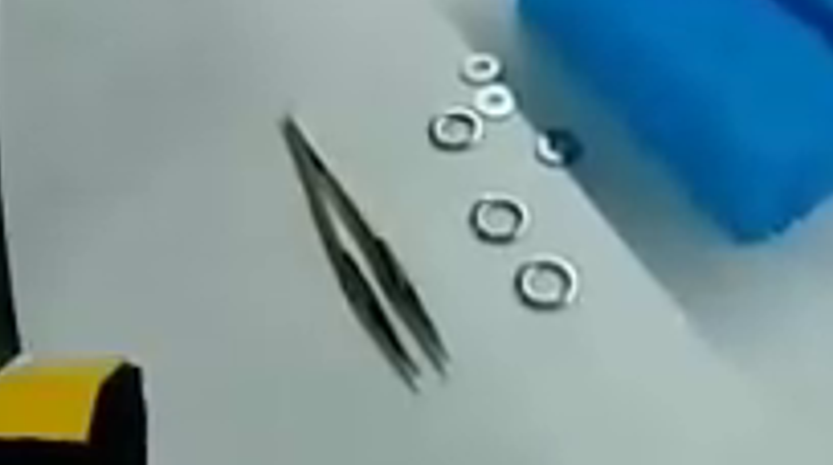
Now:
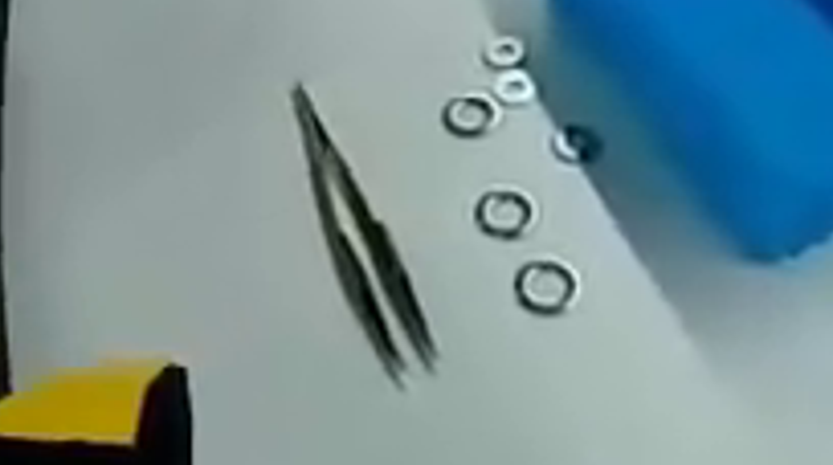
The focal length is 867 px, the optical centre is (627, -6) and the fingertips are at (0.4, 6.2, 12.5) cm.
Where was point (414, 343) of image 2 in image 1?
[425, 349]
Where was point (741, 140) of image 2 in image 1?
[717, 131]
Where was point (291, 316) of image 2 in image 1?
[298, 333]
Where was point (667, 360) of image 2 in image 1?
[666, 345]
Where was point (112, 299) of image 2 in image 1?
[120, 338]
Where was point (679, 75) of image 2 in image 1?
[653, 71]
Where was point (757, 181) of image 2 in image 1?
[736, 167]
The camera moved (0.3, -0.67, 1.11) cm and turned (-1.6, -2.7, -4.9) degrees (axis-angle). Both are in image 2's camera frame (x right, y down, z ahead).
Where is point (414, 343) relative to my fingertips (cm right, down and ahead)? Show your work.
Match in image 1: (425, 349)
Lens distortion: large, but it has little effect on this depth
Corrected for the turn = (425, 349) rotated by (1.6, 2.7, 4.9) degrees = (442, 301)
Disparity in y = 301 - 343 = -42 px
Pixels from centre = 301 - (-6) = 307 px
Depth = (focal length · move down - pixels from centre · move ahead) / disparity = (867 · (-0.67) - 307 · 1.11) / (-42) = (-580.89 - 340.77) / (-42) = -921.66 / (-42) = 21.9 cm
Right of the camera ≈ -5.9 cm
Down from the camera ≈ 9.6 cm
Offset = (right, down, depth) - fingertips = (-5.9, 9.6, 21.9) - (0.4, 6.2, 12.5) = (-6.3, 3.4, 9.4) cm
Between the fingers? no
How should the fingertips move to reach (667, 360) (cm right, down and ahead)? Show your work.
Match in image 1: (666, 345)
Lens distortion: too large to triangulate
Depth ≈ 22.3 cm
Right of the camera ≈ 1.1 cm
Down from the camera ≈ 10.1 cm
Offset = (right, down, depth) - fingertips = (1.1, 10.1, 22.3) - (0.4, 6.2, 12.5) = (0.7, 3.9, 9.8) cm
Between the fingers? no
